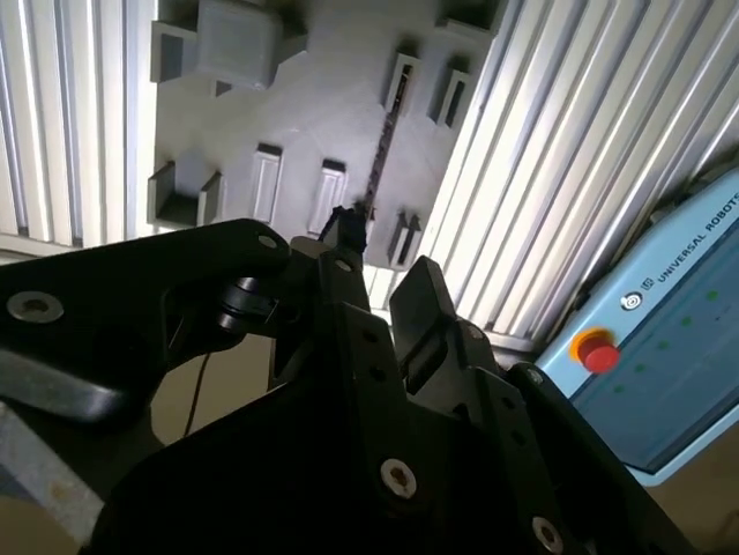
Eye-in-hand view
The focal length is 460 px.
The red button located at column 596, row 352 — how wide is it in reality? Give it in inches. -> 1.1 in.
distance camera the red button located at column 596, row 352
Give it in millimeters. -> 363 mm.
